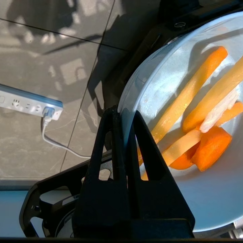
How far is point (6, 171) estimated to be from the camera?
80.3cm

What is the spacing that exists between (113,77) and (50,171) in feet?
1.612

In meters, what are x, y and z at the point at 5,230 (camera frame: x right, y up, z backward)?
(-0.415, -0.389, -0.743)

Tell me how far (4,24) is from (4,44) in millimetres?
51

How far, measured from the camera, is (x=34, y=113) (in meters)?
0.652

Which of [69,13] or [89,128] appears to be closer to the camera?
[69,13]

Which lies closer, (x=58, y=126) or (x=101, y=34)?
(x=101, y=34)

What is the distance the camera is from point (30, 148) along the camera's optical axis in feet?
2.511

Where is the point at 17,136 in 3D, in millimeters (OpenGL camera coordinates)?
(-353, -49, -715)

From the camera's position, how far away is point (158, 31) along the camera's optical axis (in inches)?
17.12

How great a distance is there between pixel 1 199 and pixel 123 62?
2.301ft

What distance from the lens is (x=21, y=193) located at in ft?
2.903

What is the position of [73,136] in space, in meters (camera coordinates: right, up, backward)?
(-0.180, -0.056, -0.801)

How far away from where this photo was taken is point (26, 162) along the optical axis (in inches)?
31.83

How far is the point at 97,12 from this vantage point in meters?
0.568

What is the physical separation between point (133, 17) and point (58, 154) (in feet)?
1.789

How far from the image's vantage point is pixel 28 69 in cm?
59.6

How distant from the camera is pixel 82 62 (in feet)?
2.091

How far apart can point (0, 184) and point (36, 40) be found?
1.977 feet

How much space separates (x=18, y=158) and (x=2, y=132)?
13.7 centimetres

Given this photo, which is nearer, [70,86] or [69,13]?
[69,13]
